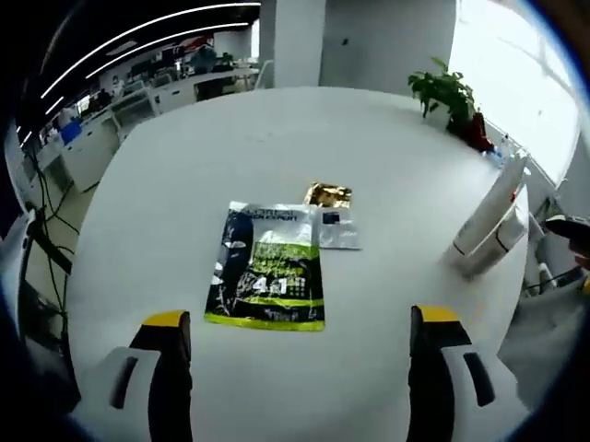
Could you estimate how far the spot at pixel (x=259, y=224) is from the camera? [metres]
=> 0.239 m.
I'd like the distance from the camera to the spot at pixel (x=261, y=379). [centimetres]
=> 12.8 cm.
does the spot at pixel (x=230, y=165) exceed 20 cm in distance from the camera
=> Yes.
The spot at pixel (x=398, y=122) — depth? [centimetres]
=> 58.2 cm.
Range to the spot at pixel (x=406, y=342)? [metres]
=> 0.149 m.
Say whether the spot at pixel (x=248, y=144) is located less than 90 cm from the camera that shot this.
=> Yes.
